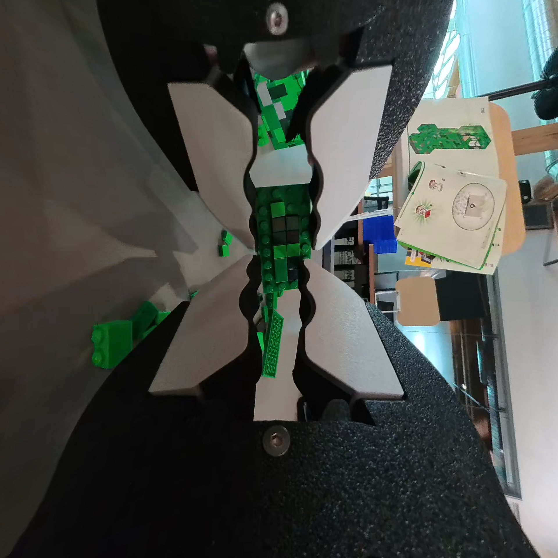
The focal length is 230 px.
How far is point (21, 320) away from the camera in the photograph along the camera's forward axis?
0.072 meters

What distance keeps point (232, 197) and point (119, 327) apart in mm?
72

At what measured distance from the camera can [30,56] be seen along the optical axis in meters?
0.075

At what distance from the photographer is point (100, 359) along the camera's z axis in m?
0.087

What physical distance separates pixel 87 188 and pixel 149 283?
1.77 inches

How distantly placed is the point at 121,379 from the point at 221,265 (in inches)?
4.37

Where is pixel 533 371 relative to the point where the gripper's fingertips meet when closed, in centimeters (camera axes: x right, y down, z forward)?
(312.3, 114.7, 273.4)

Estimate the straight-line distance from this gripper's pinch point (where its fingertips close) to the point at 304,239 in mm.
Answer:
20

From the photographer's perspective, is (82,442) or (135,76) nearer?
(82,442)

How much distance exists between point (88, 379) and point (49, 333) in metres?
0.023

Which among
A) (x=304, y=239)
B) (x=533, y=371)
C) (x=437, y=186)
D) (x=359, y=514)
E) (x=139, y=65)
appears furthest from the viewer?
(x=533, y=371)

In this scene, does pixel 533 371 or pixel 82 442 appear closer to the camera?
pixel 82 442

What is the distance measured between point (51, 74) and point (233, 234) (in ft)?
0.277

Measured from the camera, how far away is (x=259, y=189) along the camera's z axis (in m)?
0.126

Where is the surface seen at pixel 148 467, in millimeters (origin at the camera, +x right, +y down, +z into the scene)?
(-25, 36, 45)

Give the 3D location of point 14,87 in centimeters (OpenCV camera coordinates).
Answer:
(-8.0, -5.8, 7.1)

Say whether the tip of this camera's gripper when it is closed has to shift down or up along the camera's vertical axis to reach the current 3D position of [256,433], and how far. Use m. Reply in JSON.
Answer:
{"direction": "down", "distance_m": 0.043}

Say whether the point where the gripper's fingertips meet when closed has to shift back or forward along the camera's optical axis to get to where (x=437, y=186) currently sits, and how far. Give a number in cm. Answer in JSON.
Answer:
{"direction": "forward", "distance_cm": 27.2}

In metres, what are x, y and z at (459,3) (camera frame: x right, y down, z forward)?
(3.032, -4.623, 3.930)

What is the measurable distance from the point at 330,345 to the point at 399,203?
18.91 inches

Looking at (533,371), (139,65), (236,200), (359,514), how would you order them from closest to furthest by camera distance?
(359,514) → (139,65) → (236,200) → (533,371)

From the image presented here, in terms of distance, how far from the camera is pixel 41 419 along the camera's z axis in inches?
2.98

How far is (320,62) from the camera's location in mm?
73

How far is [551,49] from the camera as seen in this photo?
2.564m

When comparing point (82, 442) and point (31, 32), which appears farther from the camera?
point (31, 32)

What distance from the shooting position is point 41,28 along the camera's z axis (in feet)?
0.254

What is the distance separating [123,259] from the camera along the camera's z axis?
102 mm
